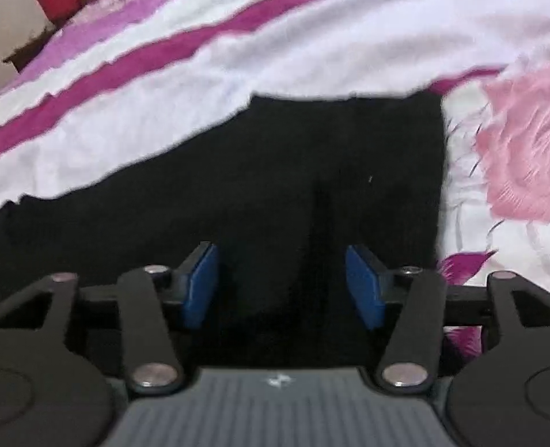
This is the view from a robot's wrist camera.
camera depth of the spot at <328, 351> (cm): 13.7
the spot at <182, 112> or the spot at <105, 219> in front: spot at <105, 219>
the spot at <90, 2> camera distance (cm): 153.2
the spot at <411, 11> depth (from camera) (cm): 28.9
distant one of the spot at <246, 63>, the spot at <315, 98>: spot at <246, 63>
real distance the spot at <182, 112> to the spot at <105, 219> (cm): 12.4
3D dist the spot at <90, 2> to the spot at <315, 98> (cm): 172.6
